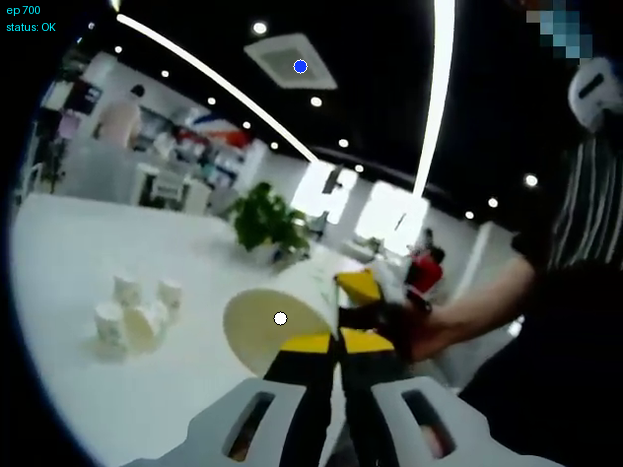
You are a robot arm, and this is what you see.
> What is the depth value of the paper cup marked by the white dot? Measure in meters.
0.098
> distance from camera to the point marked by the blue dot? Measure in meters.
1.822
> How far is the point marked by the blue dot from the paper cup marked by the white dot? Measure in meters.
2.591
